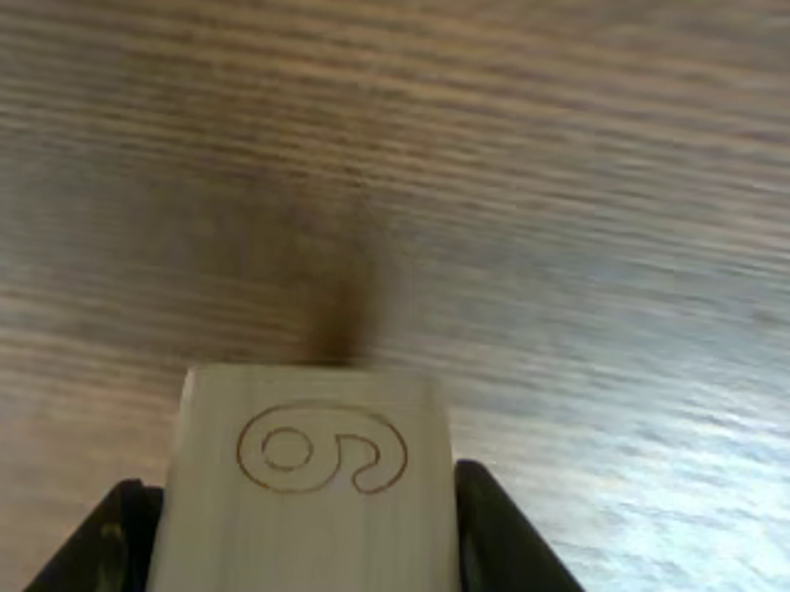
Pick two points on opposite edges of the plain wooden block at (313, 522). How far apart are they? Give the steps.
Physical size ≈ 2.9 cm
Opposite edges: (161, 522), (455, 522)
Apparent size = 455 - 161 = 294 px
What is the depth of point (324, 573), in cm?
7.3
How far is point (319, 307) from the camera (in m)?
0.116
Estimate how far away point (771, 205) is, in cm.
10.7
